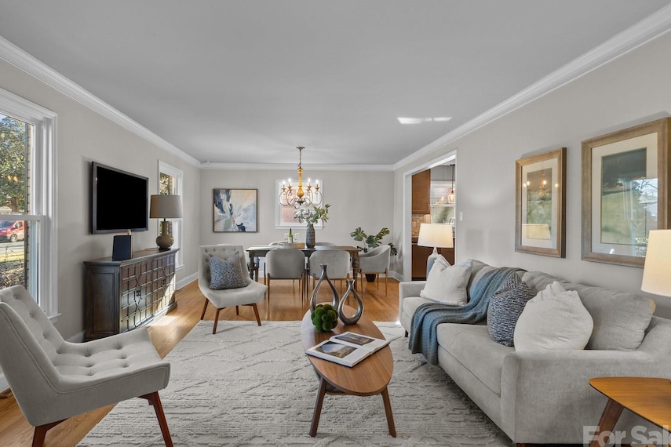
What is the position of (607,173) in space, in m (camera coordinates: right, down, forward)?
(1.85, -0.34, 2.72)

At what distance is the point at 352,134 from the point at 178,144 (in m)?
2.78

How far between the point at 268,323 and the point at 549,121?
345 centimetres

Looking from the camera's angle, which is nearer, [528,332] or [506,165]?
[528,332]

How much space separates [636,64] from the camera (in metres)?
2.53

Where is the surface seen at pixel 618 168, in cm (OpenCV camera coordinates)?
(185, -36, 263)

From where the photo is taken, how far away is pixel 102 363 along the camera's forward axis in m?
2.02

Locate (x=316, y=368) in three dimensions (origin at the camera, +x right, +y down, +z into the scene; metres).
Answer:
(-0.11, 0.80, 2.06)

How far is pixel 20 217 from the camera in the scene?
9.10 ft

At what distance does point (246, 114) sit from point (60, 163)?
6.19 ft

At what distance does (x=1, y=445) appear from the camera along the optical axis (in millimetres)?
1916

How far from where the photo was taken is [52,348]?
2.06 m

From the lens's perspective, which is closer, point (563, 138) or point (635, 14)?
point (635, 14)

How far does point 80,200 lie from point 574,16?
13.6 ft

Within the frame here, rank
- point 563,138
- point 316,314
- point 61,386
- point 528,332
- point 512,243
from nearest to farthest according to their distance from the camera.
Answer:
point 61,386 < point 528,332 < point 316,314 < point 563,138 < point 512,243

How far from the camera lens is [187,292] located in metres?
6.14

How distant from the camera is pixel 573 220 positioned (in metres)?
3.05

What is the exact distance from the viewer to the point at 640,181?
2.46m

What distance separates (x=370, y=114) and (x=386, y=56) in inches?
58.6

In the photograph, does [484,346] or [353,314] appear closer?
[484,346]

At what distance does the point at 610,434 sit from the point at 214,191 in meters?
7.18

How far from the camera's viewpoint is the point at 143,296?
403 cm

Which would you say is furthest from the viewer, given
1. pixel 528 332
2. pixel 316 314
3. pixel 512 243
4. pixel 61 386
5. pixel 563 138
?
pixel 512 243
